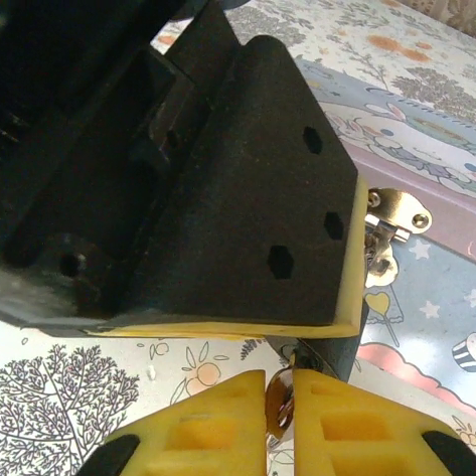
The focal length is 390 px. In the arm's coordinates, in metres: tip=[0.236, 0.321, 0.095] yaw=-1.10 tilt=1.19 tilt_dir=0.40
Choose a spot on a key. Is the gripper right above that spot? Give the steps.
Key: at (273, 401)
Going straight down, the gripper lands at: (278, 390)
Offset right in the image: about 0.000 m
Offset up in the image: about -0.001 m
Image right, in the arm's axes = (cos(yaw), sin(yaw)) = (cos(-1.10), sin(-1.10)) = (0.454, -0.891)
Image up, in the arm's axes = (-sin(yaw), cos(yaw)) = (0.891, 0.454)
Move = offset right * image right + offset up * image up = 0.000 * (0.454, -0.891) + (-0.001) * (0.891, 0.454) = (-0.001, 0.000) m
Target = tip + move = (0.236, 0.321) + (-0.001, 0.000) = (0.235, 0.321) m
Distance to move = sqrt((-0.001)^2 + 0.000^2) = 0.001 m
Lined up (within 0.02 m)? 0.001 < 0.02, so yes
